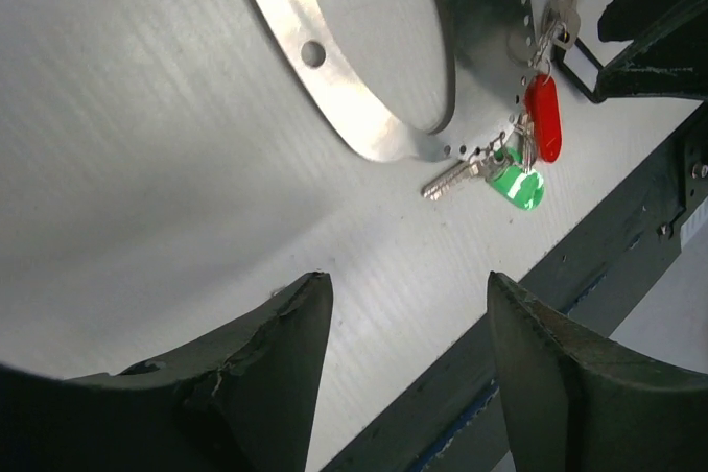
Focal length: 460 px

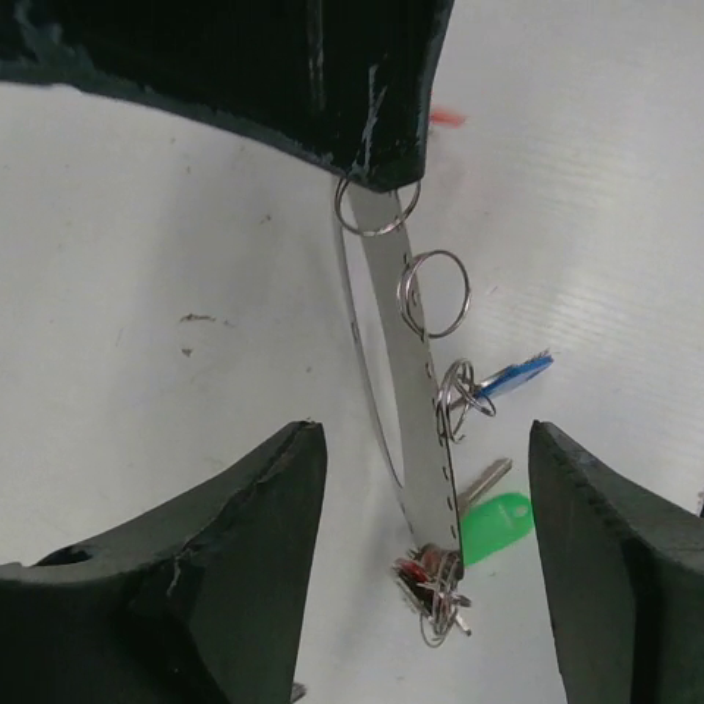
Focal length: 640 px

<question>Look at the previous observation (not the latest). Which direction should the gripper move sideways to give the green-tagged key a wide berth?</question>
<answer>left</answer>
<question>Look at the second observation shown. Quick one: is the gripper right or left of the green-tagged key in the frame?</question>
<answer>left</answer>
